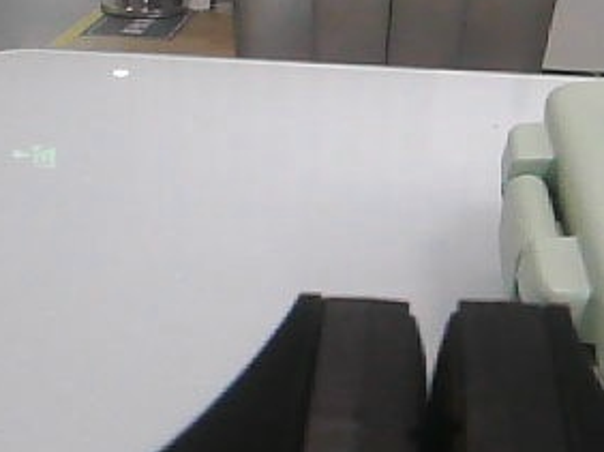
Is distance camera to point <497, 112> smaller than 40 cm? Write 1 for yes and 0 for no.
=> 0
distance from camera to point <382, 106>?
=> 83.0 cm
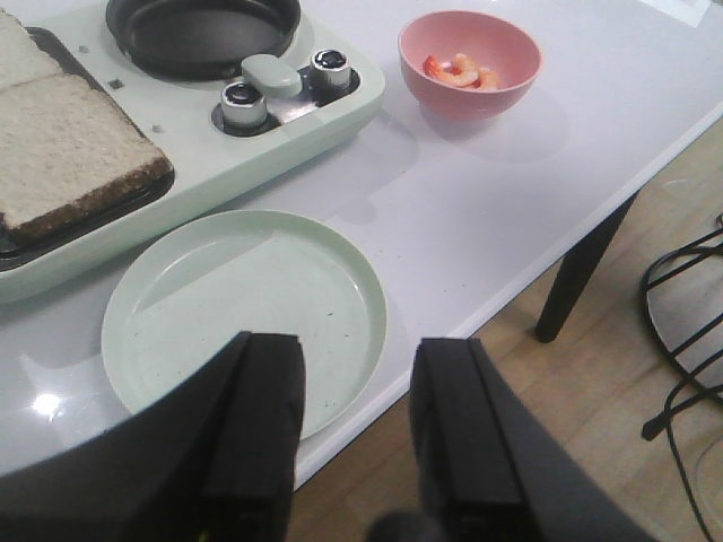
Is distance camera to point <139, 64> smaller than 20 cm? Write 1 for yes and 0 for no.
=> 0
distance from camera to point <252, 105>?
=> 40.8 cm
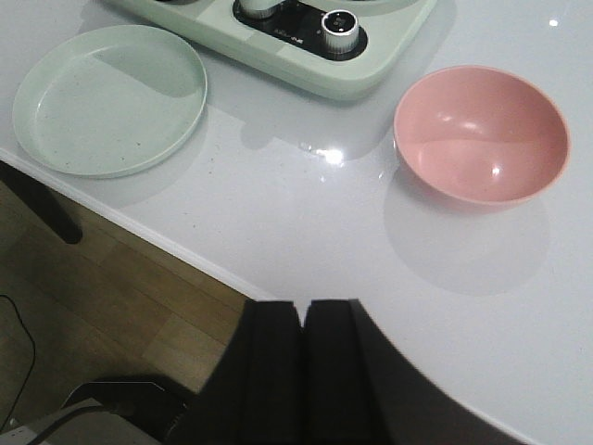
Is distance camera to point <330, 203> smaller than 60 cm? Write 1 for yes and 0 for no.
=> 1
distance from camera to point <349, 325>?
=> 10.0 cm
